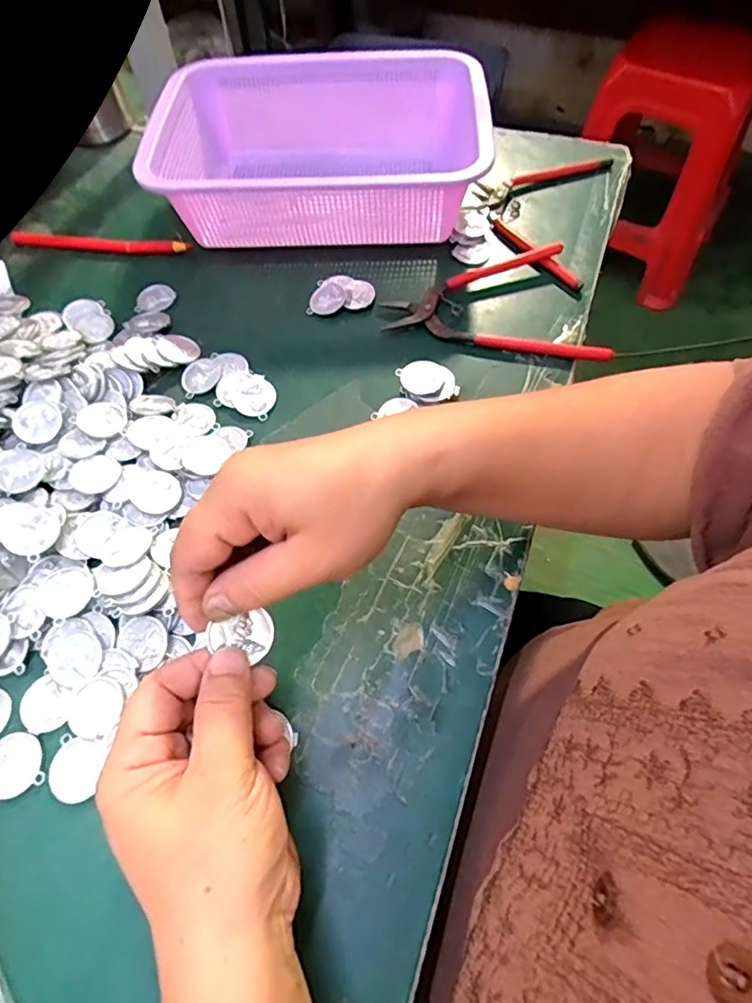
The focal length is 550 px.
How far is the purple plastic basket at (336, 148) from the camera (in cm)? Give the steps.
Edge pixels: (132, 161), (495, 155)
Real size parallel to the image plane ≈ 30.4 cm
Size in the image = √((495 − 132)² + (161 − 155)²) = 363 px
Depth = focal length × real size ÷ size in the image = 550 × 30.4 ÷ 363 = 46.1 cm
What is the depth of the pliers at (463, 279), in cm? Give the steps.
Edge pixels: (383, 326), (616, 354)
Real size parallel to the image plane ≈ 17.8 cm
Size in the image = √((616 − 383)² + (354 − 326)²) = 235 px
Depth = focal length × real size ÷ size in the image = 550 × 17.8 ÷ 235 = 41.7 cm
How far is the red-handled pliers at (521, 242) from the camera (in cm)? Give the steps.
Edge pixels: (477, 184), (579, 290)
Real size parallel to the image plane ≈ 12.6 cm
Size in the image = √((579 − 477)² + (290 − 184)²) = 147 px
Depth = focal length × real size ÷ size in the image = 550 × 12.6 ÷ 147 = 47.1 cm
